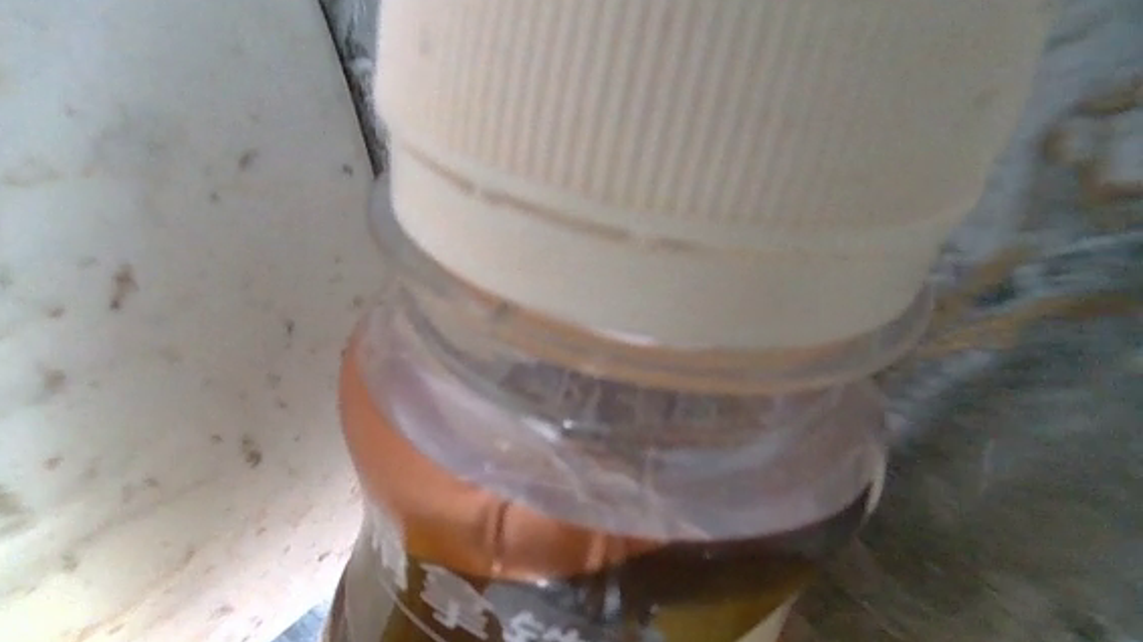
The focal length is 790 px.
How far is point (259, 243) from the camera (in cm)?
9.5
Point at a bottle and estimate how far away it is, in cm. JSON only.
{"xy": [661, 221], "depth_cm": 5.2}
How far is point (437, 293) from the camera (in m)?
0.061
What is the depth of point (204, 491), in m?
0.100
